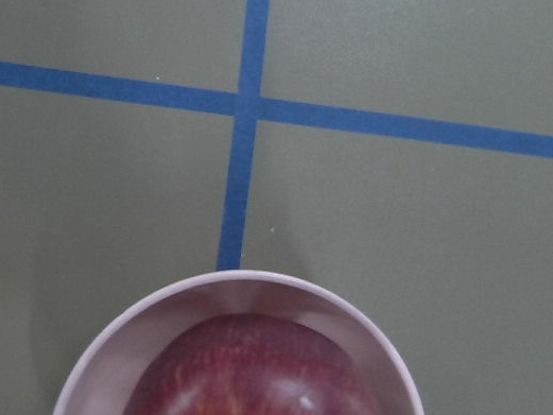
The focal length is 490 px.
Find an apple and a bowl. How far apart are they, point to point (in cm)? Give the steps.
Apple: pixel (242, 374), depth ≈ 15.8 cm
Bowl: pixel (103, 378), depth ≈ 17.9 cm
Offset across the image ≈ 5.0 cm
Depth offset = 17.9 − 15.8 = 2.1 cm
Total distance = √(offset across the image² + depth offset²) = √(5.0² + 2.1²) = 5.4 cm
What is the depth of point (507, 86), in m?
0.222
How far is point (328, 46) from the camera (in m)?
0.218
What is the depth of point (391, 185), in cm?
21.8
